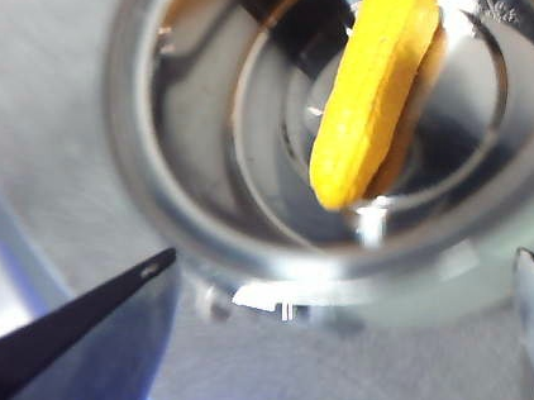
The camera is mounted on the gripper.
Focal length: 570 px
Going by the photo, to move the yellow corn to where the steamer is, would you go right or left?
Left.
Would a 30 cm advance of the gripper push its fingertips past the spot where they're even with the yellow corn? Answer yes or no.
Yes.
